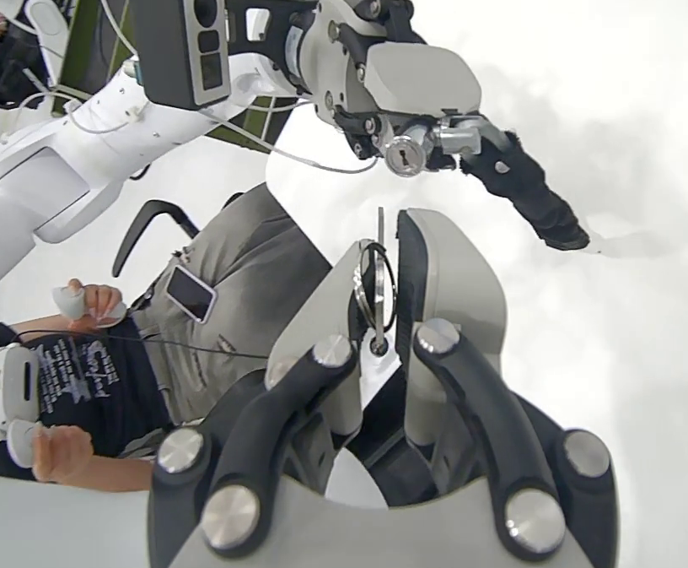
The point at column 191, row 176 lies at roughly 2.075 metres from the camera.
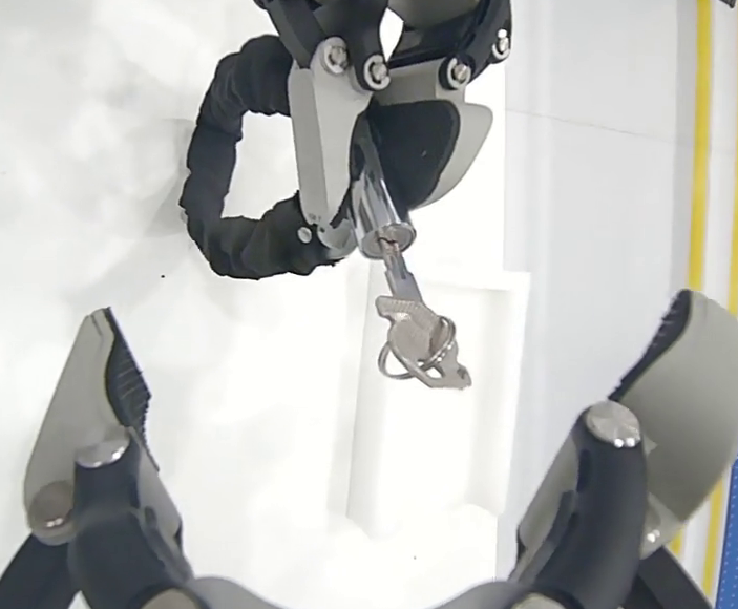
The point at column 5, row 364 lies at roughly 0.346 metres from the camera.
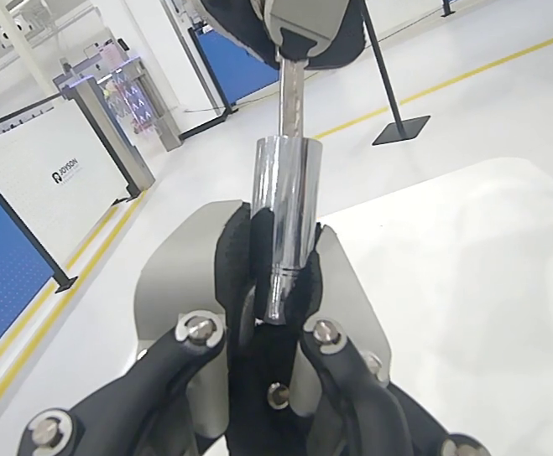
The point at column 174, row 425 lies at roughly 0.078 metres from the camera.
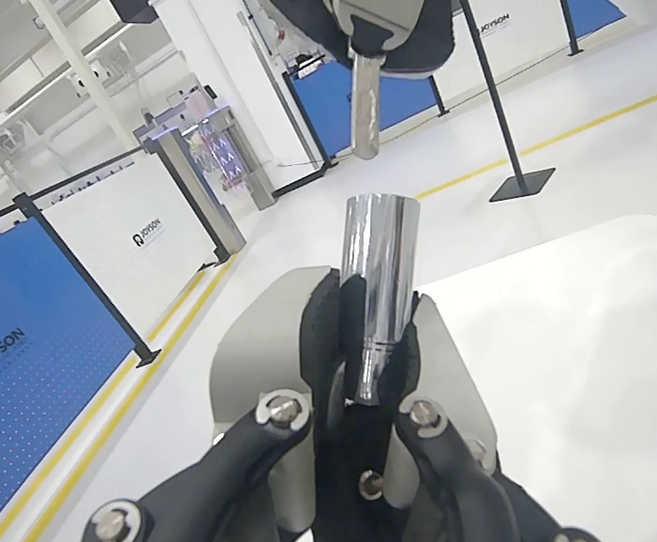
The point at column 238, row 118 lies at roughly 5.039 metres from the camera.
